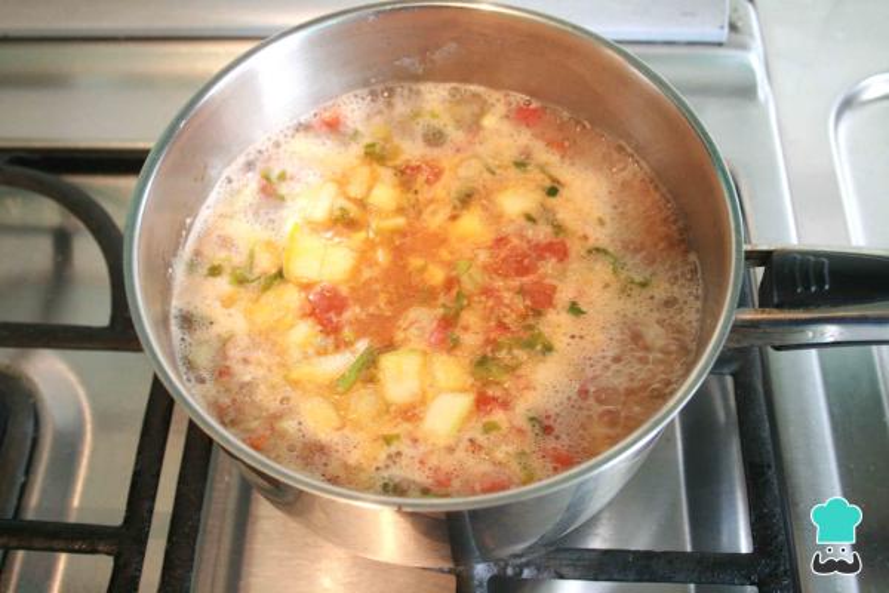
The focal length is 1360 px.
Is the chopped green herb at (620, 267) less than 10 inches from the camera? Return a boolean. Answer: false
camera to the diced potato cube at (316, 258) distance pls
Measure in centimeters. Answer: 47 centimeters
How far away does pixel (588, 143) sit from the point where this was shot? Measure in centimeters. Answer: 50 centimeters
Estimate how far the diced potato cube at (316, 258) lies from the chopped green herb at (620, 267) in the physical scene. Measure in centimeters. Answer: 11 centimeters
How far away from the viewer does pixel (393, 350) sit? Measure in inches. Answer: 18 inches
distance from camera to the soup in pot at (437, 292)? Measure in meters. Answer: 0.47 meters
